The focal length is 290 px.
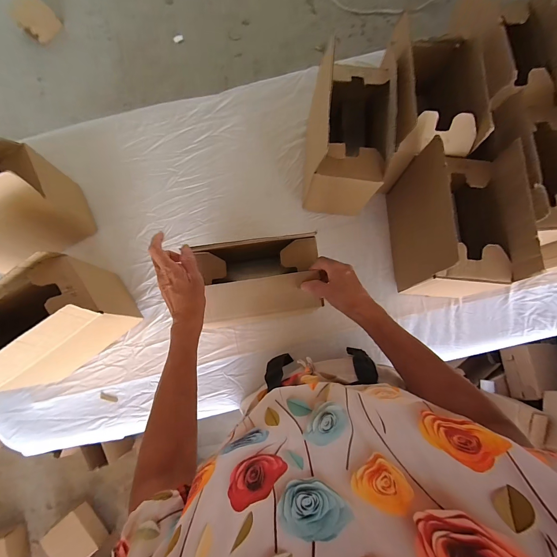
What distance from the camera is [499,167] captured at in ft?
1.711

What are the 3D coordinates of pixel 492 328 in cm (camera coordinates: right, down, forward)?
(47.8, 11.6, 65.7)

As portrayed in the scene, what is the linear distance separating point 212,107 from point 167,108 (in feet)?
0.397

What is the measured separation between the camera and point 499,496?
0.183 meters

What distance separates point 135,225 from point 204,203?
180 mm

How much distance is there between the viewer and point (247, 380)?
63.1 centimetres

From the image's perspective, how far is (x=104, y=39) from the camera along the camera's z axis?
167.2cm

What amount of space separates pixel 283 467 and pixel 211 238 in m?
0.559

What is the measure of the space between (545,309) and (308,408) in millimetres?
708

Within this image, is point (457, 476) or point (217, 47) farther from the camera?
point (217, 47)

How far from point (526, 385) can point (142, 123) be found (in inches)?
58.90

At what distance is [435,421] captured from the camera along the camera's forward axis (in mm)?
241

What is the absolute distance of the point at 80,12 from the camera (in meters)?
1.716

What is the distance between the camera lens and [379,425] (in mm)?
230

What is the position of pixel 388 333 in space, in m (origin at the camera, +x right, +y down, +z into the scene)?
(0.144, 0.075, 0.381)

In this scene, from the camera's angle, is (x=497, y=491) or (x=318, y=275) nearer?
(x=497, y=491)

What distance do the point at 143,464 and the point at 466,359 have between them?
122.9 cm

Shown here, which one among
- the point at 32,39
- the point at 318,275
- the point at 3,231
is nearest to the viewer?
the point at 318,275

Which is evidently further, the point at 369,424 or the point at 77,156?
the point at 77,156

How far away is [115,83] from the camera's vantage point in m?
1.627

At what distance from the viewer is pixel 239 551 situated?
172 mm

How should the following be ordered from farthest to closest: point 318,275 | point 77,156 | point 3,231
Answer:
point 77,156 → point 3,231 → point 318,275

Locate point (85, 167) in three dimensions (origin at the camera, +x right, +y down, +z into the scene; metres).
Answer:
(-0.481, -0.272, 0.712)
